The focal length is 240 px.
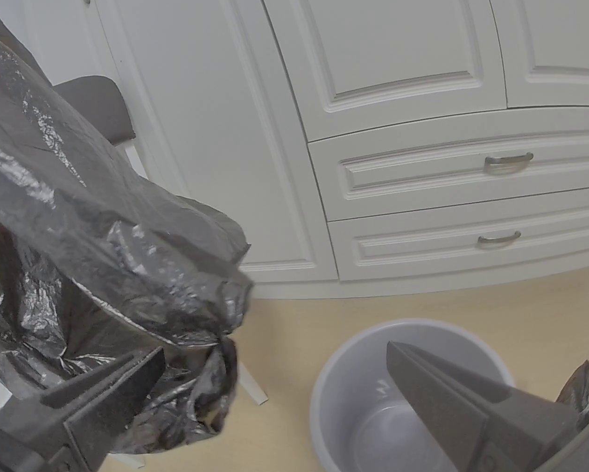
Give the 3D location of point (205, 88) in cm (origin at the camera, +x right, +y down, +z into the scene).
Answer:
(-18.0, -30.8, 43.2)

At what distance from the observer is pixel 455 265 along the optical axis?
1.757 ft

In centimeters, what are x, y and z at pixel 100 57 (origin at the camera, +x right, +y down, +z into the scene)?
(-49.2, -46.3, 41.0)

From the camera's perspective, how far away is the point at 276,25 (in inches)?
13.55

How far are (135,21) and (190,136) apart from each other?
12.45 inches

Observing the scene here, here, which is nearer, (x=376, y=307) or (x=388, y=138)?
(x=388, y=138)

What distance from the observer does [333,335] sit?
0.591 metres

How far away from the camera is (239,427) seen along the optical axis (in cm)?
42.7

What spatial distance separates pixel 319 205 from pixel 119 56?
24.22 inches

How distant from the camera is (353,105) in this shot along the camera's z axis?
0.406 meters

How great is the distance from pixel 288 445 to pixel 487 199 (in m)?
0.629

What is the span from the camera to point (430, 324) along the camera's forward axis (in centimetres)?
28.9

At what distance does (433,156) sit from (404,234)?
0.598 ft

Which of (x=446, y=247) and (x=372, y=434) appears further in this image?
(x=446, y=247)

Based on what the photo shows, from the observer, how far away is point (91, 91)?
1.296 ft

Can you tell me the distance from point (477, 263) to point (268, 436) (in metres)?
0.609

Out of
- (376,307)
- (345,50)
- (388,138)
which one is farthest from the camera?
(376,307)

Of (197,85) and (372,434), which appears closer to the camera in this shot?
(372,434)

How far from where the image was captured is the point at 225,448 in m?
0.387

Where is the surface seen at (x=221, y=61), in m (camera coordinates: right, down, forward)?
(-0.138, -0.344, 0.396)

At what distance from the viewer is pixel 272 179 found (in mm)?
521

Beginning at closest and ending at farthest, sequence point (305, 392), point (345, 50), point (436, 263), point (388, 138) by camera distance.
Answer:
point (345, 50) < point (388, 138) < point (305, 392) < point (436, 263)

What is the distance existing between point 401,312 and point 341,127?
468 mm
